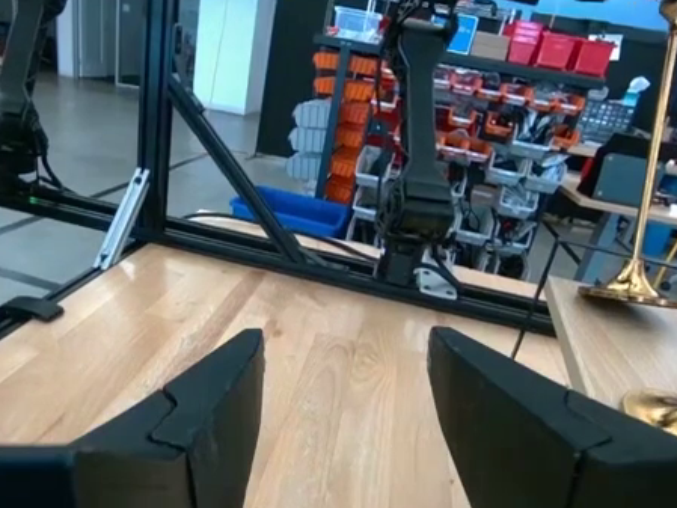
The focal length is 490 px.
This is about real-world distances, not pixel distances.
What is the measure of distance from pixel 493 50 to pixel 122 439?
2303mm

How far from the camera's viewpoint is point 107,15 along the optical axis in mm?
5021

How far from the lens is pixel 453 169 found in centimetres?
236.8

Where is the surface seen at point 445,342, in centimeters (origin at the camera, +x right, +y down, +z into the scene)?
(2.1, 1.8, 9.9)

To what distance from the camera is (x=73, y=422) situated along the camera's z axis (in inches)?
14.20

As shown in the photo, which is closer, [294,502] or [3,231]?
[294,502]

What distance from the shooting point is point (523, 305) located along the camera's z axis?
69.4cm

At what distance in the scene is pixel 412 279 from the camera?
0.676m

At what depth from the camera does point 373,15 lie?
109.88 inches

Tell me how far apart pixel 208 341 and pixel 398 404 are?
20.2cm

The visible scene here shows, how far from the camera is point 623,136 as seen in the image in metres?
2.009

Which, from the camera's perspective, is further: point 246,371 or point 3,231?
point 3,231

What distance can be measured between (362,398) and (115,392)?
0.223 meters

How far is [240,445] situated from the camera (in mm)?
81

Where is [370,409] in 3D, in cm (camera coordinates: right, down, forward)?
(2.8, 14.3, 45.1)

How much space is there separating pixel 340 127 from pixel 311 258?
7.457ft

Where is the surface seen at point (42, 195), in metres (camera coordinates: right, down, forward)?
(-0.466, -0.093, 0.734)

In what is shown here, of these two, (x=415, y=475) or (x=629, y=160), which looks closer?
(x=415, y=475)

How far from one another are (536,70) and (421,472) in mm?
2052

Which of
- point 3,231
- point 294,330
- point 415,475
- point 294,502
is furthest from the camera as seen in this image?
point 3,231

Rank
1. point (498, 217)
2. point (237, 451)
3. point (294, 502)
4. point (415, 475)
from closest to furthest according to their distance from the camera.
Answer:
1. point (237, 451)
2. point (294, 502)
3. point (415, 475)
4. point (498, 217)

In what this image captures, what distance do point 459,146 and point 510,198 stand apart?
12.96 inches

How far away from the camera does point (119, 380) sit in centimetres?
41.7
